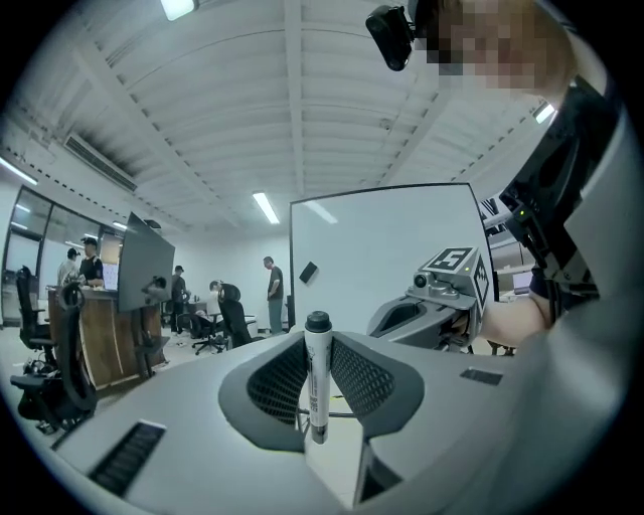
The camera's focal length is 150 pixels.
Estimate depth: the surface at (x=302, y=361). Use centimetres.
Approximately 9.5 centimetres.
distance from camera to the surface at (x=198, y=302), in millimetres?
Approximately 2998 millimetres.
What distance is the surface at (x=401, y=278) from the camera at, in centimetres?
Approximately 70.9 centimetres.
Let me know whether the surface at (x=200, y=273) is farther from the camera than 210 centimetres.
Yes.
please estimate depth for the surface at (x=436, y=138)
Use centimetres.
Approximately 147.3 centimetres.
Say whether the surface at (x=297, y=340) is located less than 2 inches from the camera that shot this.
No.
